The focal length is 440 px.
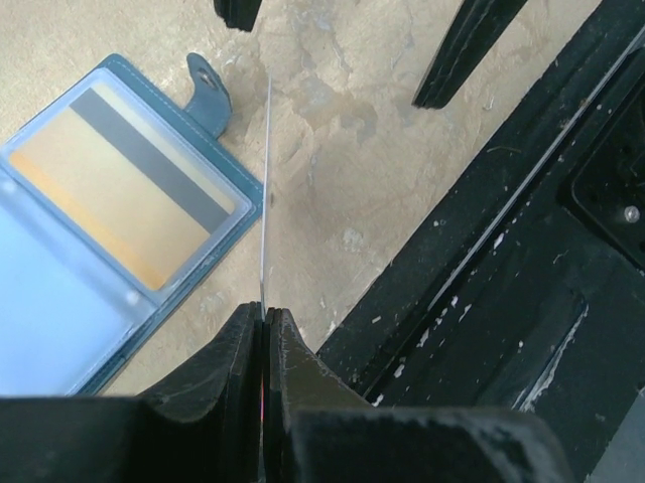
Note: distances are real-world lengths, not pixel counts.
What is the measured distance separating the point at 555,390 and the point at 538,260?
69 mm

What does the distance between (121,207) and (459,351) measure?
178mm

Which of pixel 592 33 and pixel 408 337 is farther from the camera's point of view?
pixel 592 33

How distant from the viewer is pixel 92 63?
0.199 meters

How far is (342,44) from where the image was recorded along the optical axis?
9.40 inches

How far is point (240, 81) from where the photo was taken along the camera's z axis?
219mm

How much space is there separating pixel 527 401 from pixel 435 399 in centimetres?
4.9

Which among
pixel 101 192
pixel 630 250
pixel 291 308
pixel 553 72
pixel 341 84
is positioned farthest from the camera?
pixel 553 72

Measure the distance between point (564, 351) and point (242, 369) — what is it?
0.213 meters

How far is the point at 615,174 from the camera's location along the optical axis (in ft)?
0.857

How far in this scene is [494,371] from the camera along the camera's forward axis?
0.753ft

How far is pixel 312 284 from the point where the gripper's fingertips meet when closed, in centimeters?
6.9

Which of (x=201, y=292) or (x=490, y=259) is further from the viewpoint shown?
(x=490, y=259)

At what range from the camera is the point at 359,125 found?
0.769 feet

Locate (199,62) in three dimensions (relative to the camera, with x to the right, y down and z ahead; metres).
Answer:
(-0.056, -0.080, 0.191)

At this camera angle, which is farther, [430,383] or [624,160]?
[624,160]

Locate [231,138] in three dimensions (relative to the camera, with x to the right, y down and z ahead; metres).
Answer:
(-0.046, -0.051, 0.213)

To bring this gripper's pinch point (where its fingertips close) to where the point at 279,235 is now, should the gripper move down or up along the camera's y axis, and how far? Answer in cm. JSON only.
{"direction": "up", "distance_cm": 2.8}

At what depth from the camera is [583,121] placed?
0.898 ft

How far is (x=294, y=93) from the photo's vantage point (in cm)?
22.6

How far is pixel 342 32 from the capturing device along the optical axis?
0.787 feet

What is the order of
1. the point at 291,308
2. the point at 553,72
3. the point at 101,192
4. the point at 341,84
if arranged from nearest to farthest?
the point at 101,192 < the point at 291,308 < the point at 341,84 < the point at 553,72

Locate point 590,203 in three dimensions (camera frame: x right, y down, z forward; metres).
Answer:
(0.149, -0.021, 0.254)

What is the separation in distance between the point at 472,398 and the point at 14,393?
0.677 ft

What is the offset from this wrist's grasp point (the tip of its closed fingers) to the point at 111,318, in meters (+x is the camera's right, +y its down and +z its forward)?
(-0.070, 0.007, 0.029)

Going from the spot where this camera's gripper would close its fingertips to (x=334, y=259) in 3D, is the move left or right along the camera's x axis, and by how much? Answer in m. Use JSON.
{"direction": "right", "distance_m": 0.025}

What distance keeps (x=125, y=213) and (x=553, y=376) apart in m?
0.229
